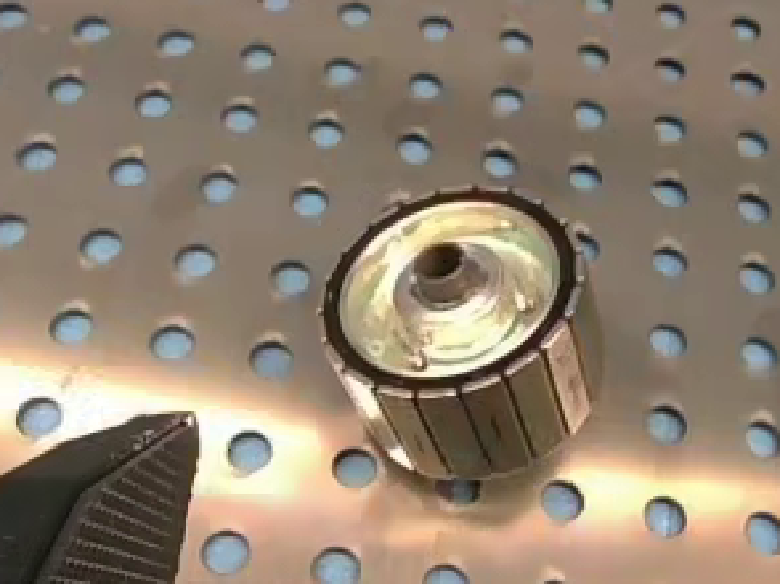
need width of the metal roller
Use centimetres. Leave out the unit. 3.8
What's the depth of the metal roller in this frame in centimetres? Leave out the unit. 14.7
